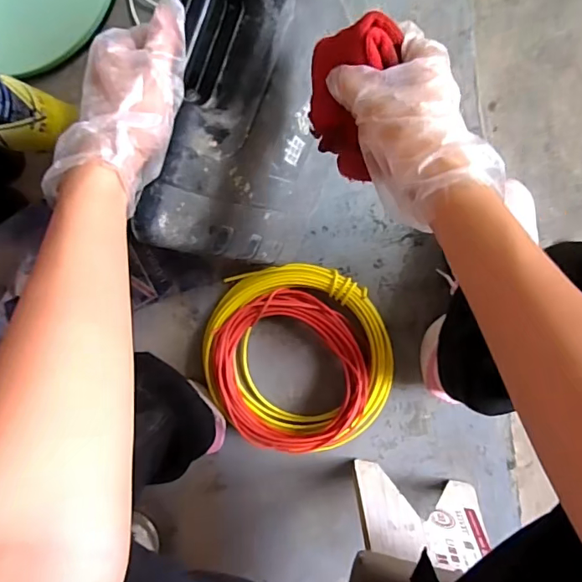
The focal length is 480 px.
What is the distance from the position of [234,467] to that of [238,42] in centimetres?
55.4

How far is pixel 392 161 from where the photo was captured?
11.43 inches

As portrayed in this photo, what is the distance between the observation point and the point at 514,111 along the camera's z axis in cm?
65.1

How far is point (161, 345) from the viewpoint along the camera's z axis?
0.673 m

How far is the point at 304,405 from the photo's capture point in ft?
2.198

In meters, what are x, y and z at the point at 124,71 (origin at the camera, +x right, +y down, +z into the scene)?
(-0.115, -0.152, 0.347)

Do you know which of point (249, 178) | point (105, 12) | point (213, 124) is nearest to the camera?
point (213, 124)

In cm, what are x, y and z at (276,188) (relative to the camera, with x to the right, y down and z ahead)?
(-1.4, -10.3, 49.1)

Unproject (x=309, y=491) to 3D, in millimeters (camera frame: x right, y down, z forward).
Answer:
(29, 306, 726)

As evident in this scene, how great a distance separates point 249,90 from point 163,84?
79mm

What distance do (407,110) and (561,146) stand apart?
1.568 ft

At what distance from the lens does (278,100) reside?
42.6cm

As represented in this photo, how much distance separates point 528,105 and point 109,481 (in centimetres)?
68.0

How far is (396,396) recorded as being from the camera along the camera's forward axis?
2.168 ft

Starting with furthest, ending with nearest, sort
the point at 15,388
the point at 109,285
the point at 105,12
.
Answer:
the point at 105,12 → the point at 109,285 → the point at 15,388

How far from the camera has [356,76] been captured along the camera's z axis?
0.316 meters

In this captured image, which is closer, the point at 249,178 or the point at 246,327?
the point at 249,178

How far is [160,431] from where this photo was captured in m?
0.440

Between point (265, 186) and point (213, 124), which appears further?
point (265, 186)

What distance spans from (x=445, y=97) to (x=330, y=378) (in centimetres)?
44.6

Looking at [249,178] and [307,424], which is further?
[307,424]

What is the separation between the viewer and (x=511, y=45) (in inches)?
25.35

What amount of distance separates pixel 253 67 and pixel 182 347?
1.311 feet
